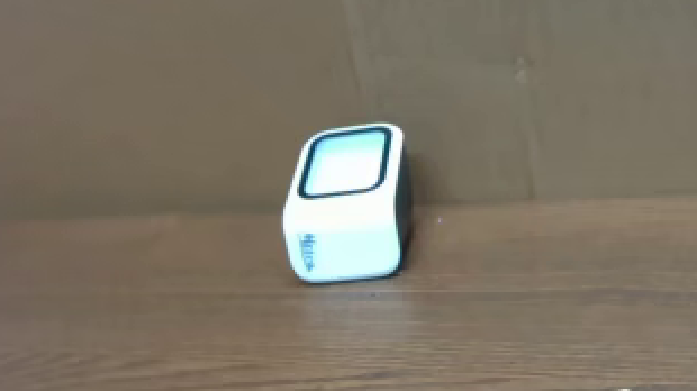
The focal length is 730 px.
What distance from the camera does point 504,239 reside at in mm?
573

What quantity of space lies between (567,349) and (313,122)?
0.36 m

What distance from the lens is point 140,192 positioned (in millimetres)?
842

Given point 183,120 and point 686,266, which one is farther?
point 183,120

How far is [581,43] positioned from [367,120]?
0.672ft

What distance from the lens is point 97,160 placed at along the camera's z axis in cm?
85.2

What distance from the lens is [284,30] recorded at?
0.68 m

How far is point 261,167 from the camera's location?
2.468ft

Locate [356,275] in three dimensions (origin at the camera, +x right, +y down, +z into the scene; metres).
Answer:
(0.007, 0.061, 0.559)

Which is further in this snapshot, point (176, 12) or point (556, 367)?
point (176, 12)

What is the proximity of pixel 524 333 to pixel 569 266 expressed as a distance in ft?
0.29

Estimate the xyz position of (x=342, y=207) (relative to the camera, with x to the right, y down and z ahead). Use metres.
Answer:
(-0.003, 0.010, 0.553)

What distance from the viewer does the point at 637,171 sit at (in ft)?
1.91

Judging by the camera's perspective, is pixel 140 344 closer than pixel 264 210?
Yes

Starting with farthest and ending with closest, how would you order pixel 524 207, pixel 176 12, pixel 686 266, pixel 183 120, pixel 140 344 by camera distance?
1. pixel 183 120
2. pixel 176 12
3. pixel 524 207
4. pixel 140 344
5. pixel 686 266

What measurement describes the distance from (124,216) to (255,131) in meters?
0.21

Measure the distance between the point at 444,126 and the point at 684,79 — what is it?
203 millimetres

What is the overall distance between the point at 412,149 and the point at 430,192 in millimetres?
43

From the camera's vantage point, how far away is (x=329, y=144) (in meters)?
0.62

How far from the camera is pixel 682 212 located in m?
0.54

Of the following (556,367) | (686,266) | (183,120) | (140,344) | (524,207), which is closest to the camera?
(556,367)

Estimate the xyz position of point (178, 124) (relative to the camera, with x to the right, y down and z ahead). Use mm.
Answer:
(-171, -71, 778)

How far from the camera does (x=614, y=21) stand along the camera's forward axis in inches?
21.43
